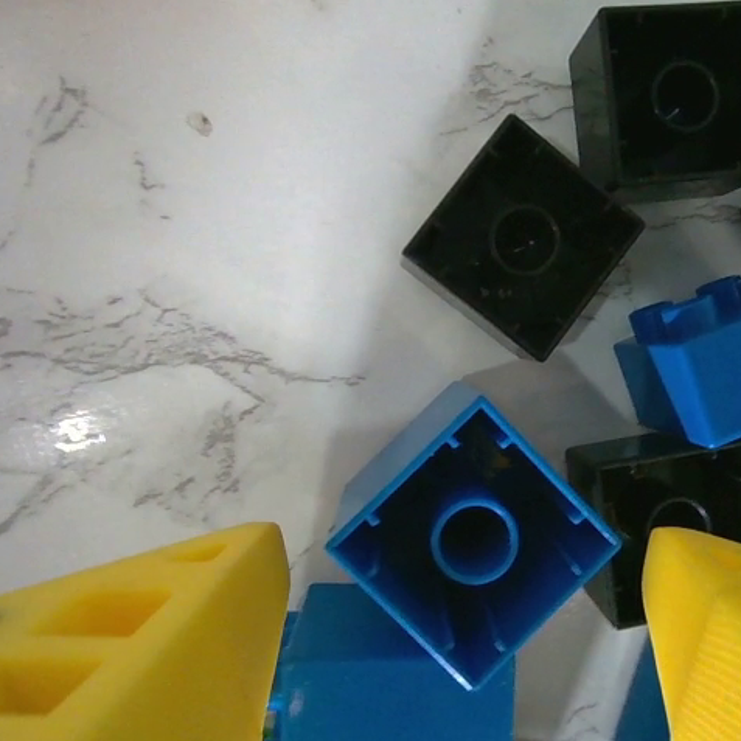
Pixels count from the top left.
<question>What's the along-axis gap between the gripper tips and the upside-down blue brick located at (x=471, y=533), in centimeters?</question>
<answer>0.6 cm more.</answer>
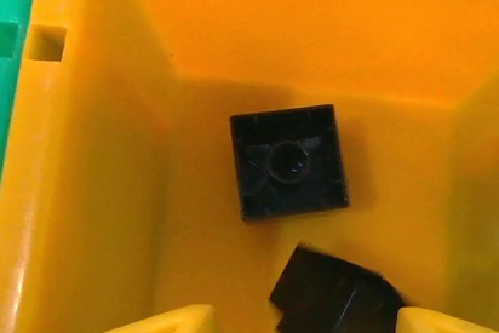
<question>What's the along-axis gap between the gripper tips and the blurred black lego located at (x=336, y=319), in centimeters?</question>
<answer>2.6 cm more.</answer>
